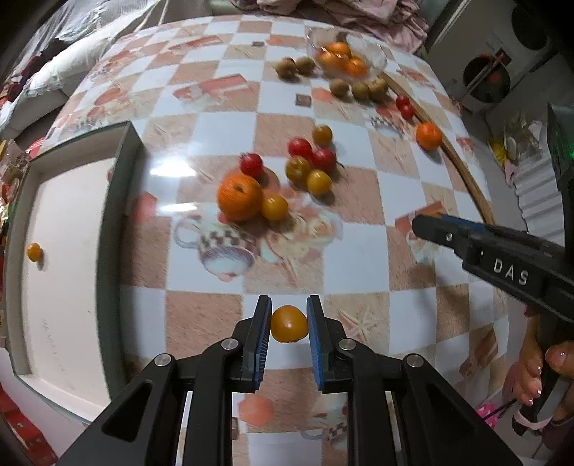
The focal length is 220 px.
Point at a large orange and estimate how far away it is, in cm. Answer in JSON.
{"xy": [240, 194], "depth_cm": 15.7}
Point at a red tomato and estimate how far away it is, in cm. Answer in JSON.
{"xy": [297, 146], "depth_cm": 18.8}
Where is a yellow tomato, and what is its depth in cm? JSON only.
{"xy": [287, 321], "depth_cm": 11.5}
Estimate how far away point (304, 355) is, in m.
0.17
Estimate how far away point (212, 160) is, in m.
0.19
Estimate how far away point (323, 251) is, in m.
0.19
